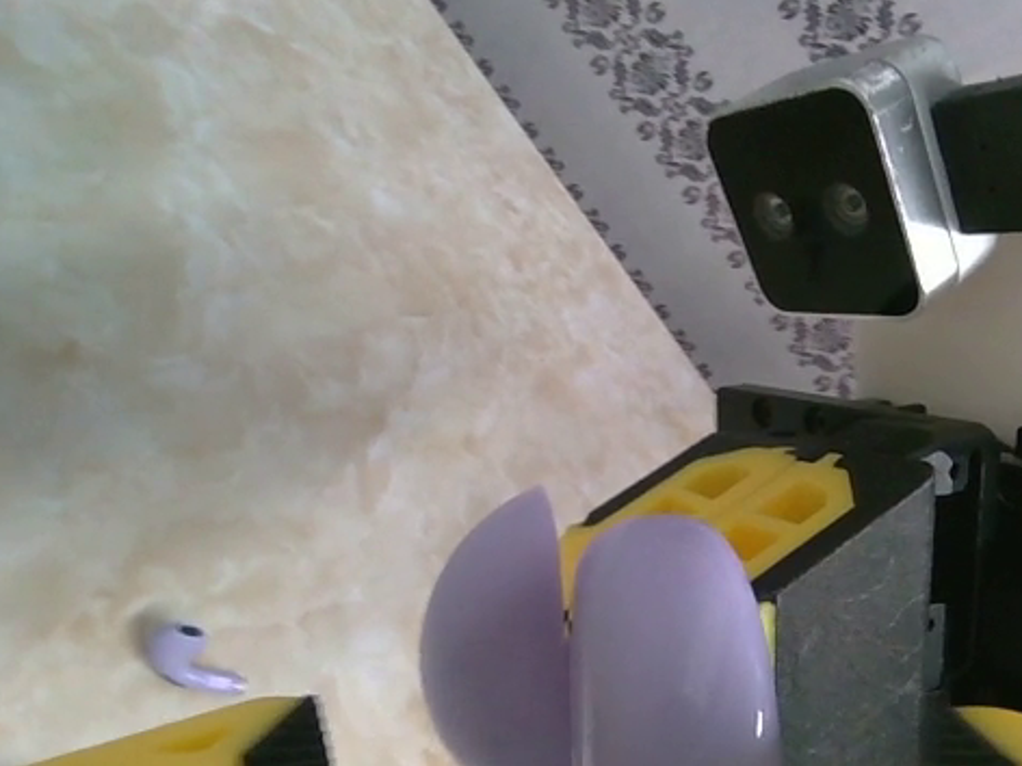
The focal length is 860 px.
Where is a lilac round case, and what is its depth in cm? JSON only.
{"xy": [674, 704], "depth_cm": 8.8}
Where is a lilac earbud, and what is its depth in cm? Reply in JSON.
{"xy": [174, 645], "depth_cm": 24.3}
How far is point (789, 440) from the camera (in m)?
0.160
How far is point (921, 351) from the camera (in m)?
0.169
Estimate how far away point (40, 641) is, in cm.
22.9
